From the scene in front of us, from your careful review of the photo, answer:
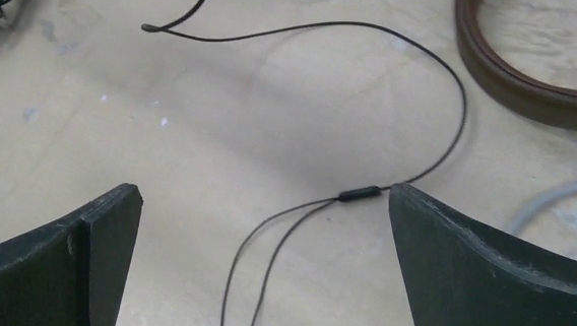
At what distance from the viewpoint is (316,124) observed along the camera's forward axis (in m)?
0.300

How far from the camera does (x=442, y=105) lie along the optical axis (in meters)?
0.278

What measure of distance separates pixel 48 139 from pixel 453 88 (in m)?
0.327

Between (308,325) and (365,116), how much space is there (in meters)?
0.134

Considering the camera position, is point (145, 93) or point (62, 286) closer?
point (62, 286)

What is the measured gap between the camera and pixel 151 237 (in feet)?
1.012

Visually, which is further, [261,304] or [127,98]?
[127,98]

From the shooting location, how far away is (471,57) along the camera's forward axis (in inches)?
10.26

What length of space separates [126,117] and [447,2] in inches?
10.13

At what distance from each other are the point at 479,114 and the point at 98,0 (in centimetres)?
36.1

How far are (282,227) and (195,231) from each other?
0.205 feet

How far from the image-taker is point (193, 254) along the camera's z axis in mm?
295

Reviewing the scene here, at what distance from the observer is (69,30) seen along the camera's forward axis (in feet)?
1.359

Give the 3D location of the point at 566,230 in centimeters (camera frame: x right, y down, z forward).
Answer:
(14.4, 3.5, 23.6)

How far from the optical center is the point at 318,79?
0.312 meters

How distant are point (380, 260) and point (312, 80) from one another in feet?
0.433

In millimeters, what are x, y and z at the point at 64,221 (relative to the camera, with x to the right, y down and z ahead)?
(-54, 14, 104)

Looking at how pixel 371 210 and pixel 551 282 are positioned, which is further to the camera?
pixel 371 210

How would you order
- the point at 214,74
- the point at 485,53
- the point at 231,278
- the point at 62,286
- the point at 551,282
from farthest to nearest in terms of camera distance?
1. the point at 214,74
2. the point at 231,278
3. the point at 485,53
4. the point at 62,286
5. the point at 551,282

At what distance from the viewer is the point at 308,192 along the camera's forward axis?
11.23 inches

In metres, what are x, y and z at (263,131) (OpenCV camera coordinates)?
(-0.018, -0.022, 0.311)

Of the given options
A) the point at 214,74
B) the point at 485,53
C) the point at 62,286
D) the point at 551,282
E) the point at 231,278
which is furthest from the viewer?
the point at 214,74

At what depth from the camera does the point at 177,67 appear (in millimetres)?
356
